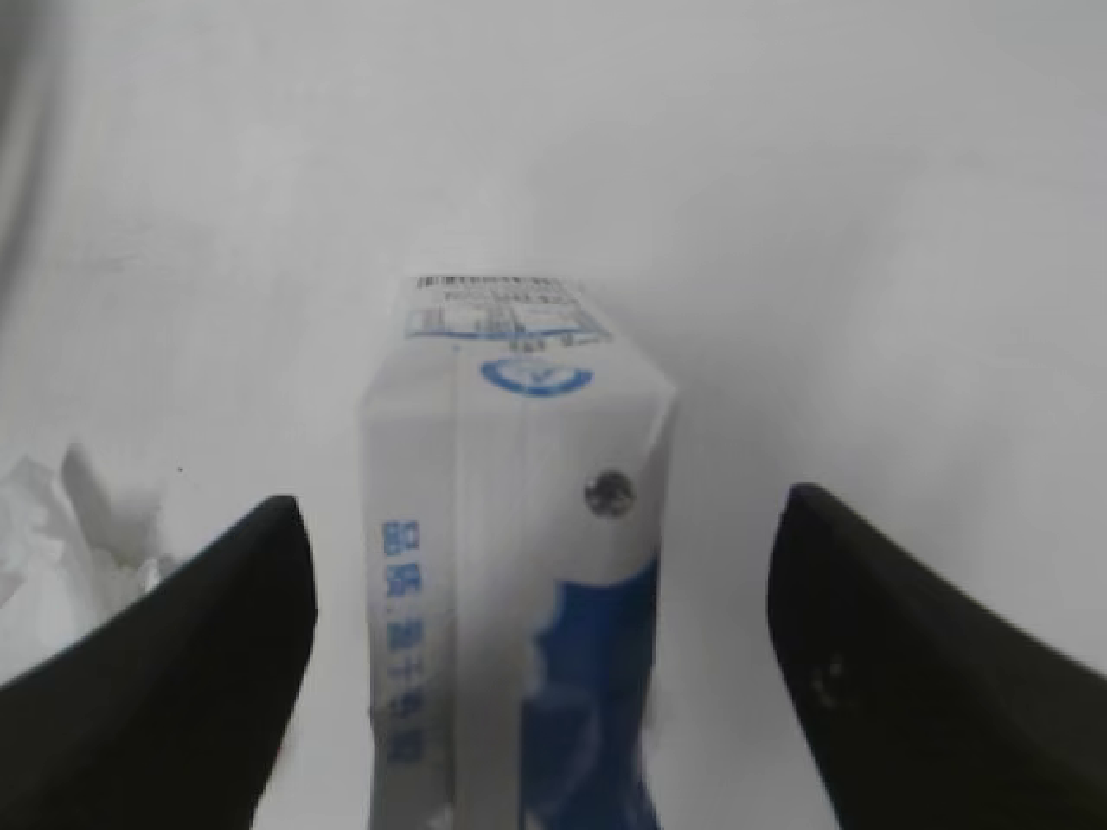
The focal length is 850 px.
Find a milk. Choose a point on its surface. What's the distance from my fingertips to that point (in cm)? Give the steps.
Where the fingertips would meet: at (549, 561), depth ≈ 12.1 cm
Milk: at (500, 434), depth ≈ 9.5 cm
Forward = object depth − fingertip depth = 9.5 − 12.1 = -2.6 cm
Right of the fingertips ≈ -0.5 cm
Down from the fingertips ≈ -2.0 cm
Distance = √(forward² + right² + down²) = √((-2.6)² + (-0.5)² + (-2.0)²) = 3.3 cm
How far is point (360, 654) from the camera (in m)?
0.217
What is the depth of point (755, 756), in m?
0.236
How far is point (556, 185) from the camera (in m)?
0.194
